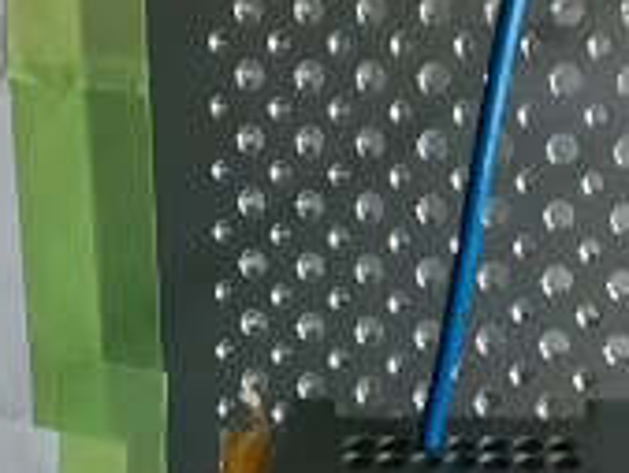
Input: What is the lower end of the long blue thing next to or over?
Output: Its lower end is over the black part with rows of small dark bumps or holes.
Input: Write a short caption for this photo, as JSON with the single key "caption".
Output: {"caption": "A thin rod-like object across a dotted grey surface"}
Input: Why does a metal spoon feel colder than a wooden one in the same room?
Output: Metal conducts heat away from your hand faster than wood does.
Input: Would you say the point at pixel (470,471) lies more than 2.8 inches from where the camera is? (yes/no)
Output: yes
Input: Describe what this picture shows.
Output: A close-up of a dark grey surface covered in rows of shiny round bumps or holes, with a thin, slanted strip of colour crossing it, tape along one side and a black part at the bottom.
